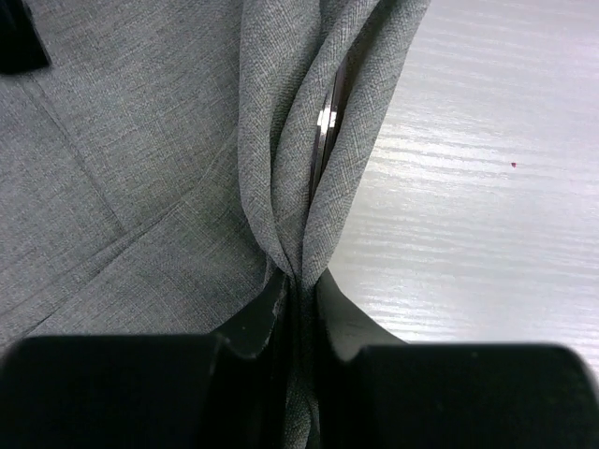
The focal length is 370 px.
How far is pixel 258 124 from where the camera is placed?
0.404 feet

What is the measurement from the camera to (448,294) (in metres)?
0.158

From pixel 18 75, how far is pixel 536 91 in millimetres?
216

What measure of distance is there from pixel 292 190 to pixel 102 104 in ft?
0.294

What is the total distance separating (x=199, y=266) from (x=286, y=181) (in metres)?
0.053

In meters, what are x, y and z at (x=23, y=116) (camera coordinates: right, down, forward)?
(-0.116, -0.045, 0.150)

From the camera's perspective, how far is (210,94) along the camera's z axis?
149 millimetres

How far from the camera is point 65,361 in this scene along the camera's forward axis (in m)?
0.033

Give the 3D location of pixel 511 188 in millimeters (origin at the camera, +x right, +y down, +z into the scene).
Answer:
(89, -16, 156)

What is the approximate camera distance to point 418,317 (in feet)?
0.519

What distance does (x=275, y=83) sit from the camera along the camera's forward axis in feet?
0.417

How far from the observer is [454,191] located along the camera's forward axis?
0.510 feet

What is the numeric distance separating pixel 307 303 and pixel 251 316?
32mm

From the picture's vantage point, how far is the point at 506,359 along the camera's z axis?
33 mm
